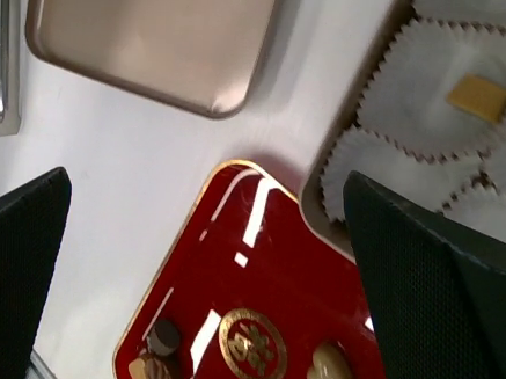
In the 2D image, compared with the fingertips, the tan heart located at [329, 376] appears lower.
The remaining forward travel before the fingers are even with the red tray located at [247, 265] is 47 millimetres.
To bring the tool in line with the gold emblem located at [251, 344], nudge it right.
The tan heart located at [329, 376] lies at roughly 274 millimetres from the camera.
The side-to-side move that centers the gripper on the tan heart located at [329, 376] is 73 millimetres to the right.
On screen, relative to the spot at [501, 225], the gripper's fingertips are higher.
